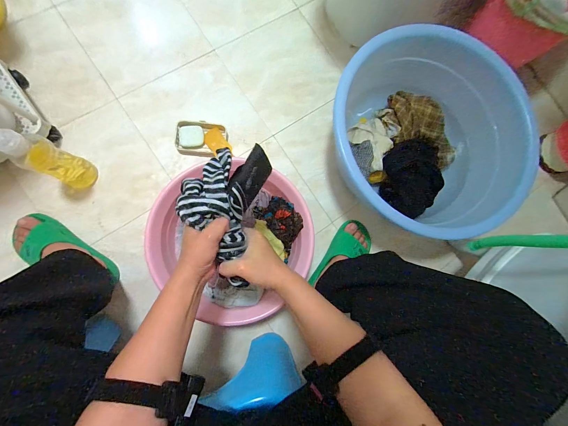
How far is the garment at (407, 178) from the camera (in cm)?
72.5
